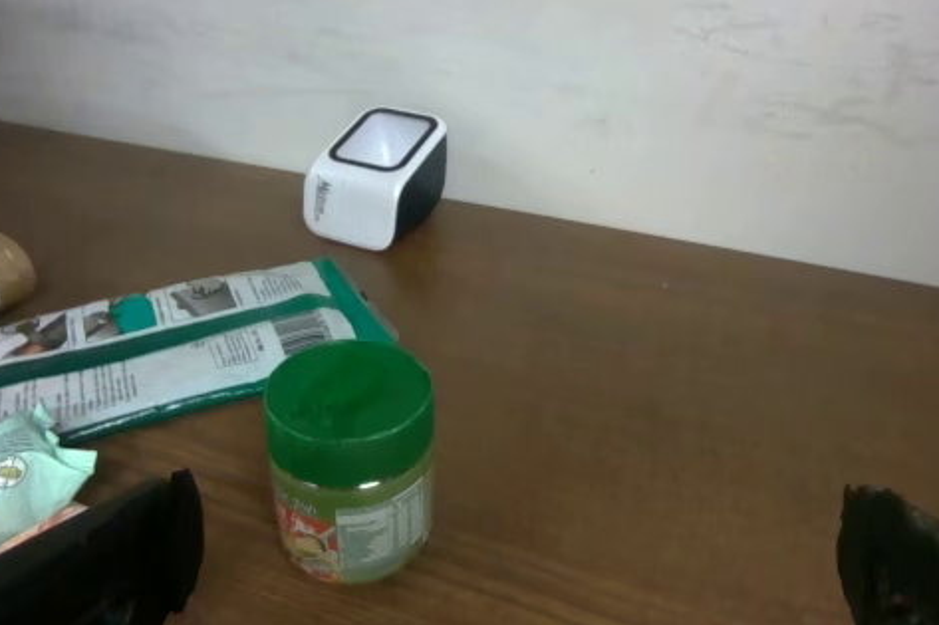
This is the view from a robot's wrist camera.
Is the jar at [348, 407] on the left or right of the gripper as seen in the photo? Tell me briefly.
Answer: Easy: left.
Forward distance along the gripper's axis, fingertips to the jar at [348, 407]? Tell me briefly.
Answer: Around 5.3 in to go.
In this picture, how far from the camera is the barcode at [300, 324]? Tell me briefly.
Answer: Somewhere near 16.1 in.
